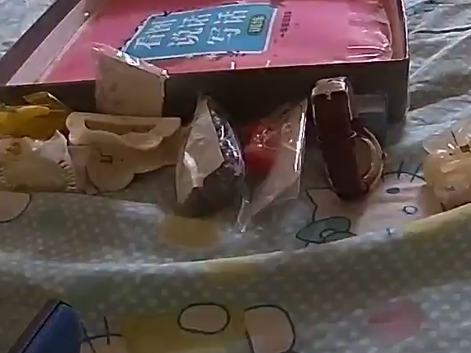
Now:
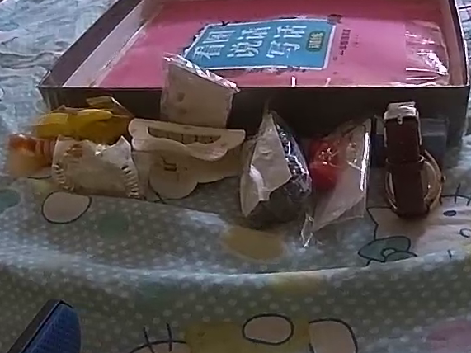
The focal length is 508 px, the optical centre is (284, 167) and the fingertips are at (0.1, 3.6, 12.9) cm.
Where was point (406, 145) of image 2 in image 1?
[335, 121]
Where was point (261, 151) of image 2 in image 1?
[194, 137]
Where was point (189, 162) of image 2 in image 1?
[125, 152]
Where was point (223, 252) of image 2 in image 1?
[159, 242]
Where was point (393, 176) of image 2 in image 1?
[323, 154]
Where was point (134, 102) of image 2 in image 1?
[71, 96]
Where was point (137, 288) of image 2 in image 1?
[72, 282]
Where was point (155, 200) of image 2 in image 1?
[93, 193]
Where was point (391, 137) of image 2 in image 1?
[319, 113]
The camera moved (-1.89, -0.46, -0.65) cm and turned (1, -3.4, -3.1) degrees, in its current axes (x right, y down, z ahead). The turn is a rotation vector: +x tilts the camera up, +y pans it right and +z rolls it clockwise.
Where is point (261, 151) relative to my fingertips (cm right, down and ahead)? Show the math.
In image 1: (194, 137)
Lens distortion: small
Corrected for the turn = (194, 137) rotated by (-1, 3.4, 3.1) degrees = (226, 142)
Disparity in x = 226 − 261 = -35 px
Pixels from centre = 226 − 284 = -58 px
Depth = (focal length × move right − pixels from centre × move ahead) ÷ disparity = (508 × (-1.89) − (-58) × (-0.65)) ÷ (-35) = (-960.12 − 37.7) ÷ (-35) = -997.82 ÷ (-35) = 28.5 cm
Right of the camera = (x − centre x) × depth ÷ focal length = (261 − 284) × 28.5 ÷ 508 = -1.3 cm
Down from the camera = (y − centre y) × depth ÷ focal length = (151 − 167) × 28.5 ÷ 508 = -0.9 cm
From the fingertips = (right, down, depth) − fingertips = (-1.3, -0.9, 28.5) − (0.1, 3.6, 12.9) = (-1.4, -4.5, 15.6) cm
If I closed now, would that point be between the fingertips? no
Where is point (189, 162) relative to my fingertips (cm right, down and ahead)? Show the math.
In image 1: (125, 152)
Lens distortion: too large to triangulate
Depth by eye ≈ 29.5 cm
Right of the camera = (x − centre x) × depth ÷ focal length = (189 − 284) × 29.5 ÷ 508 = -5.5 cm
Down from the camera = (y − centre y) × depth ÷ focal length = (162 − 167) × 29.5 ÷ 508 = -0.3 cm
From the fingertips = (right, down, depth) − fingertips = (-5.5, -0.3, 29.5) − (0.1, 3.6, 12.9) = (-5.6, -3.9, 16.6) cm
If I closed now, would that point be between the fingertips? no
